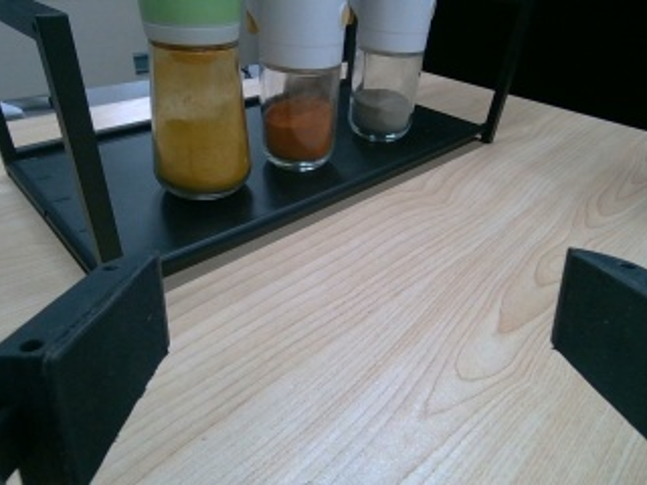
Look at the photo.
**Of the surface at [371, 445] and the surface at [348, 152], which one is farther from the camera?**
the surface at [348, 152]

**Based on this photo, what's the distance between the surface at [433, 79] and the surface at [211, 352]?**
655mm

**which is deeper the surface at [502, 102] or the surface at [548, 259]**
the surface at [502, 102]

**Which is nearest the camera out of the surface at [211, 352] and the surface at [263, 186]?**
the surface at [211, 352]

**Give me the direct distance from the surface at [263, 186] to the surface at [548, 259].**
213mm

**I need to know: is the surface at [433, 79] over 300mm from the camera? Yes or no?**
yes

